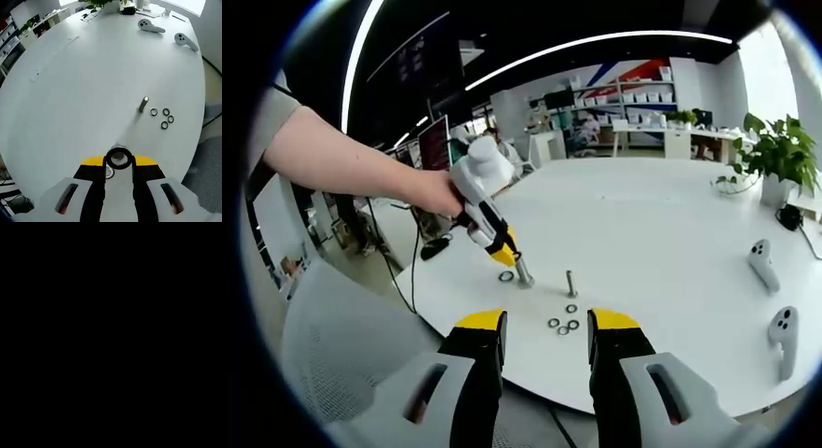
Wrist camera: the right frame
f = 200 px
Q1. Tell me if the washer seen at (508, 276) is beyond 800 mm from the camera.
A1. nope

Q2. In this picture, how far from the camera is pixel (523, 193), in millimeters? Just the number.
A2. 869

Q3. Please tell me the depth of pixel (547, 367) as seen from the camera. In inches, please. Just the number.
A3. 8.9

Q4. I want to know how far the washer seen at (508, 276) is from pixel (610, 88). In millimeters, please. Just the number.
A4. 5741

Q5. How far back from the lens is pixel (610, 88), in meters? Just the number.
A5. 4.215

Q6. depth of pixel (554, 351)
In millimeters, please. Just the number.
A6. 248

